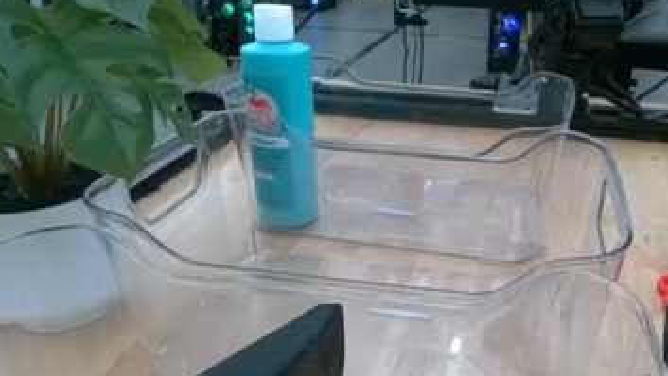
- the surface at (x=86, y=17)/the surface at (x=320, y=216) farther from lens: the surface at (x=320, y=216)
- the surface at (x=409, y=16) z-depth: 129 centimetres
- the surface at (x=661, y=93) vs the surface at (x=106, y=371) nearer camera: the surface at (x=106, y=371)
